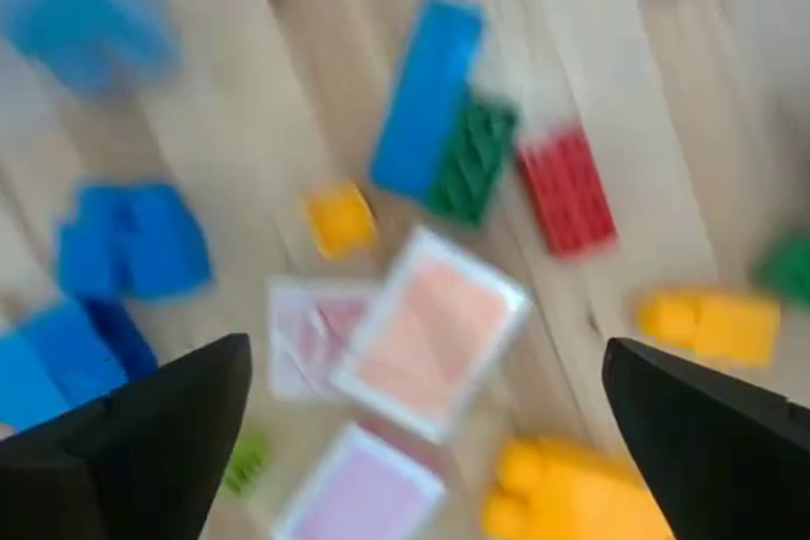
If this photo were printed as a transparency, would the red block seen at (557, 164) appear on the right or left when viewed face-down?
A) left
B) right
A)
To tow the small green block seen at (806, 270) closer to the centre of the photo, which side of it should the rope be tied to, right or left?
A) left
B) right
A)
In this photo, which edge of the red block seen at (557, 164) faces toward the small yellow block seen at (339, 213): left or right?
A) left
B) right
A)
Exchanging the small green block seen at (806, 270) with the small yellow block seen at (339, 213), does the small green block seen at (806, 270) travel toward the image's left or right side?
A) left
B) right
A)
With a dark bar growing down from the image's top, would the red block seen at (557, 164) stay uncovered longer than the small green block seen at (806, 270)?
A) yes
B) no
B)
